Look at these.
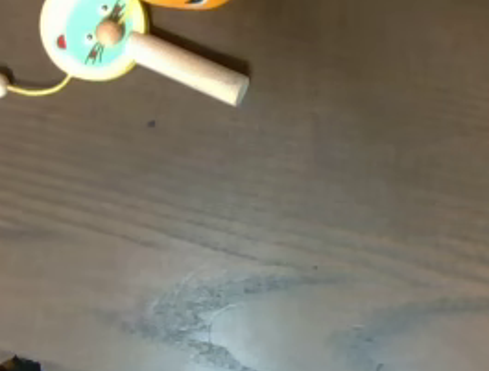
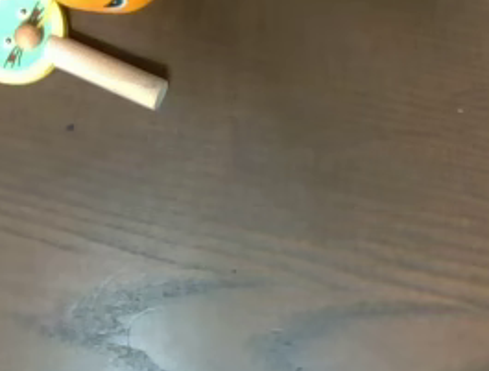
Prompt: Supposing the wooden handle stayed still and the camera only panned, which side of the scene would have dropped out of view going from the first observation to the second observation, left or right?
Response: left

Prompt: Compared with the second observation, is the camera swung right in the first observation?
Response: no

